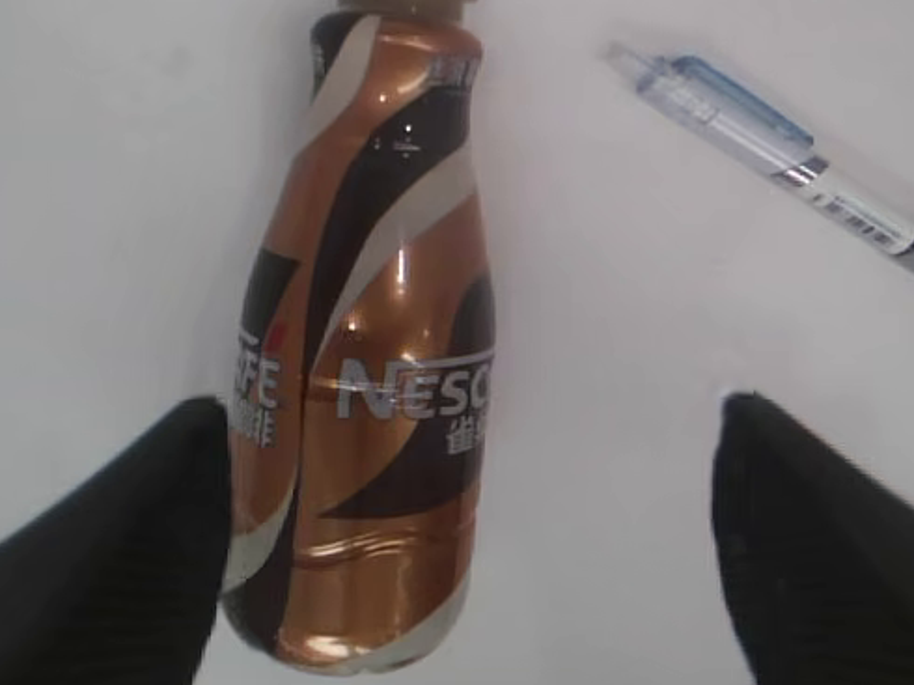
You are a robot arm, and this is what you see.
Please find the distance between the bottle and the gripper's fingertips. Give it in inches. Reply in plain English. -> Close to 2.6 inches.
